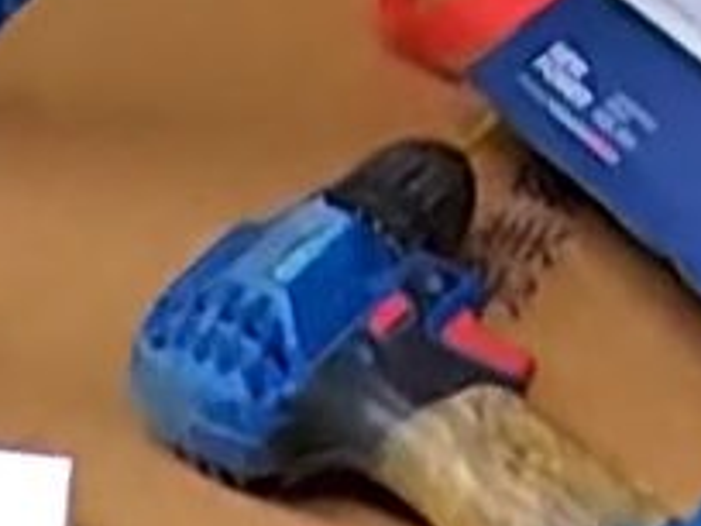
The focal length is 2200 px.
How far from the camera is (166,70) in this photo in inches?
29.60

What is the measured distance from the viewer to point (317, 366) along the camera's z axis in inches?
23.66

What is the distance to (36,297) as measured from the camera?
677 mm

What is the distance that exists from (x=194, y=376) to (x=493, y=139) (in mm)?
188

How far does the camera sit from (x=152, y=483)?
2.086ft

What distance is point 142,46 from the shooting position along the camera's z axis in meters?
0.75

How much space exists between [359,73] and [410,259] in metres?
0.16

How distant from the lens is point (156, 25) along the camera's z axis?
29.79 inches

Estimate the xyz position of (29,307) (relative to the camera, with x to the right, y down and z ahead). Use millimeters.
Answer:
(-99, 14, 674)

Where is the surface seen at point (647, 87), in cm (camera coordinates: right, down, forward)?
(9.4, -5.5, 71.6)

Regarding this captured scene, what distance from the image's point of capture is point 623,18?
72.9 cm

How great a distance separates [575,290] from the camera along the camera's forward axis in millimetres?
712

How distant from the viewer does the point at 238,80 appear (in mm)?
761

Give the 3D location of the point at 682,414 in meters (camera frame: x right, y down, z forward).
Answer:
(0.099, 0.046, 0.675)
